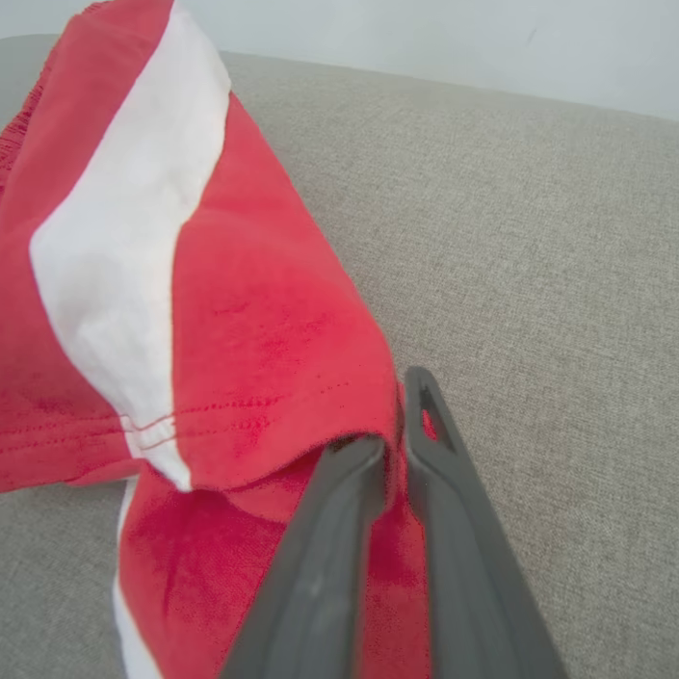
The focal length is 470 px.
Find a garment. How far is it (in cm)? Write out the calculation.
Location: (93, 220)
Opposite edges: (5, 490), (352, 285)
Apparent size = √((352 - 5)² + (490 - 285)²) = 403 px
Actual size ≈ 11.9 cm
Distance = focal length · actual size / apparent size = 470 · 11.9 / 403 = 13.9 cm
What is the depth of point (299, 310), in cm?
11.9
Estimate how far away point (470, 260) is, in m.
0.209
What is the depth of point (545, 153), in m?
0.269
